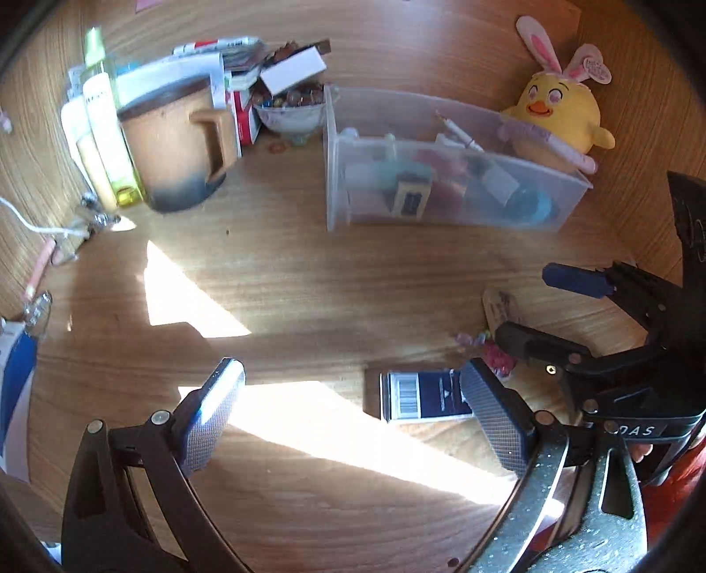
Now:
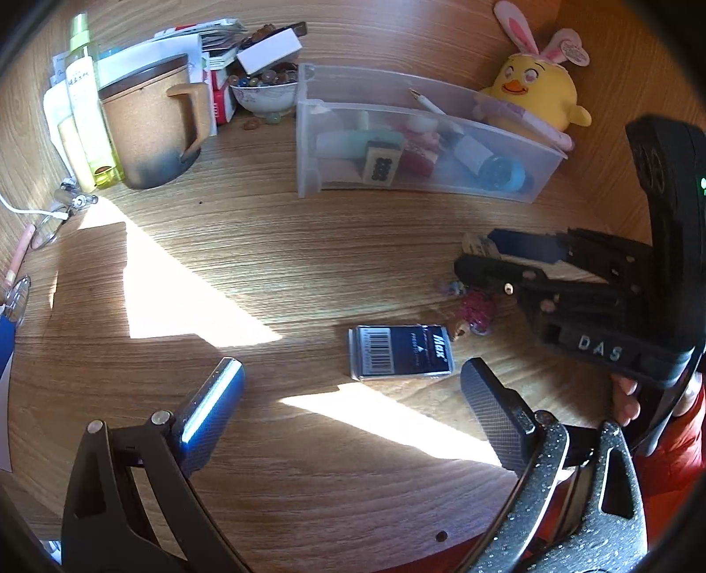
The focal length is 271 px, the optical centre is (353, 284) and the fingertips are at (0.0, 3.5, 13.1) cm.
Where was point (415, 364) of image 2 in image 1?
[441, 408]
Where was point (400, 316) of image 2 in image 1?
[428, 359]
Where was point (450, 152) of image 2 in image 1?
[478, 181]
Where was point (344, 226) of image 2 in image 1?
[374, 264]
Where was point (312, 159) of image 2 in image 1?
[341, 192]
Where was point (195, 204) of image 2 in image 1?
[222, 234]
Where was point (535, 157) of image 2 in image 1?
[561, 187]
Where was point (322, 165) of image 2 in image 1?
[351, 198]
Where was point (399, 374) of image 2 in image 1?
[425, 417]
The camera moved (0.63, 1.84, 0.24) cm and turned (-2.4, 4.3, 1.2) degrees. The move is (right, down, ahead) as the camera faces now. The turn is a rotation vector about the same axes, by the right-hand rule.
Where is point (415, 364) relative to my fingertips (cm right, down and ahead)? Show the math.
Same point in image 1: (441, 408)
Lens distortion: too large to triangulate
Estimated depth ~ 12.7 cm
Right of the camera ~ 3.1 cm
Down from the camera ~ 3.9 cm
Offset = (right, down, depth) - fingertips = (3.1, 3.9, 12.7) - (0.0, 3.5, 13.1) = (3.1, 0.4, -0.4) cm
If I closed now, would that point be between the fingertips? maybe
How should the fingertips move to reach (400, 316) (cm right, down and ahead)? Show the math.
Same point in image 1: (428, 359)
Lens distortion: too large to triangulate
Estimated depth ~ 15.1 cm
Right of the camera = (x - centre x) * depth / focal length = (400 - 353) * 15.1 / 271 = 2.6 cm
Down from the camera = (y - centre y) * depth / focal length = (316 - 284) * 15.1 / 271 = 1.8 cm
Offset = (right, down, depth) - fingertips = (2.6, 1.8, 15.1) - (0.0, 3.5, 13.1) = (2.6, -1.7, 2.0) cm
If I closed now, would that point be between the fingertips? no
